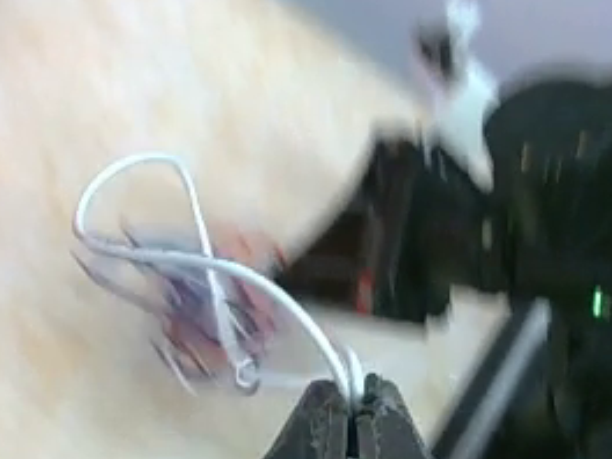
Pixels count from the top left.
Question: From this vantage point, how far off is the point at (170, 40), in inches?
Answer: 27.7 inches.

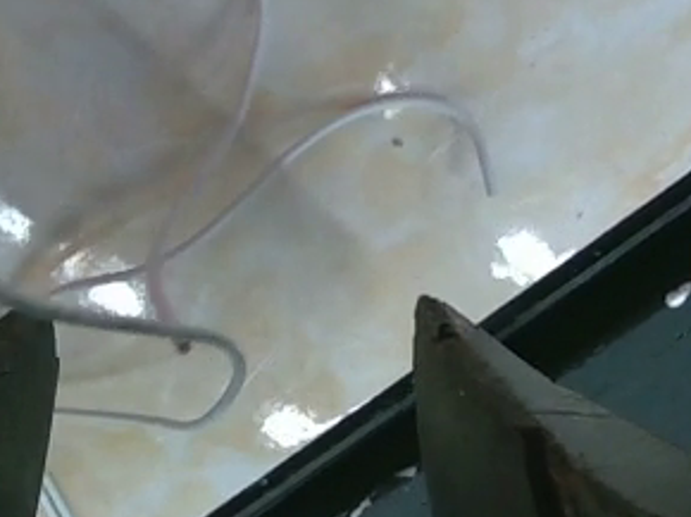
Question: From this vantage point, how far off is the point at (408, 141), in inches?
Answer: 6.3 inches.

